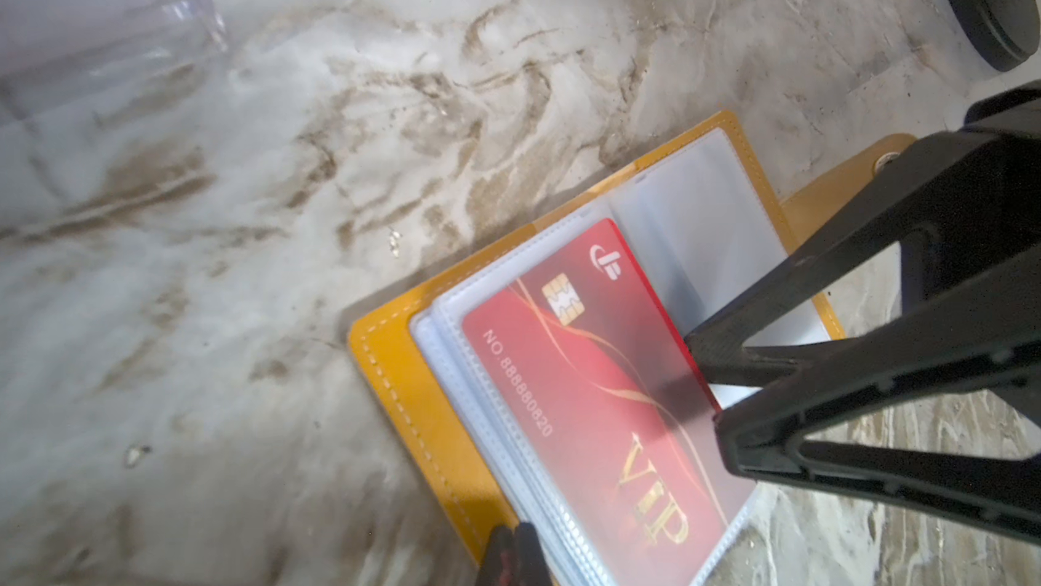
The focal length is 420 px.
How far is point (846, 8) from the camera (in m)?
0.232
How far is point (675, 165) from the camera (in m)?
0.141
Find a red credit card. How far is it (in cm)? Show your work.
Position in the image: (574, 338)
Opposite edges: (533, 268), (706, 558)
Size in pixels = sqrt((706 - 533)^2 + (558 - 268)^2) = 338 px
Physical size: about 8.4 cm
Distance from the camera = focal length * physical size / size in pixels = 420 * 8.4 / 338 = 10.4 cm
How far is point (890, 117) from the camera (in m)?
0.230
